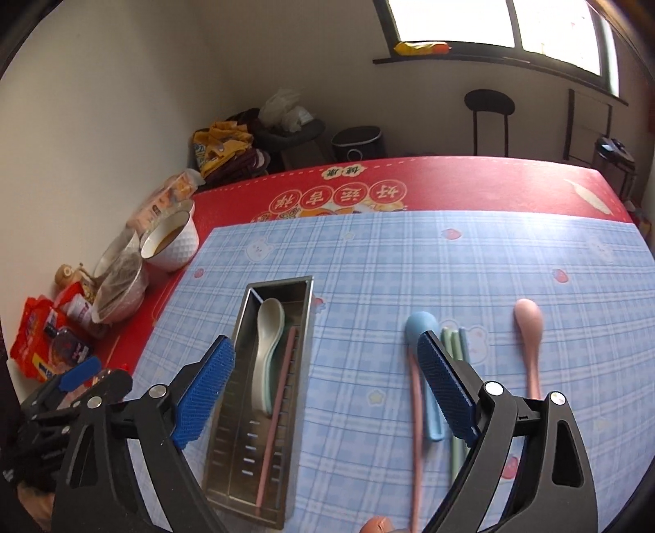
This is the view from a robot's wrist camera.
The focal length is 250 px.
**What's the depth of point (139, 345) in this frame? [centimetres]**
Depth: 38.1 centimetres.

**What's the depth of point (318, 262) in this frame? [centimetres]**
Depth: 37.9 centimetres.

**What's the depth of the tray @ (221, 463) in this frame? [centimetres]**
Depth: 19.9 centimetres.

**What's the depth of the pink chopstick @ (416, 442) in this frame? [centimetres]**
Depth: 18.7 centimetres.

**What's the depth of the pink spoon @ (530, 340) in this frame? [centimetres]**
Depth: 19.5 centimetres.

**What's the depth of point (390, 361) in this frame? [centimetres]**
Depth: 25.2 centimetres.

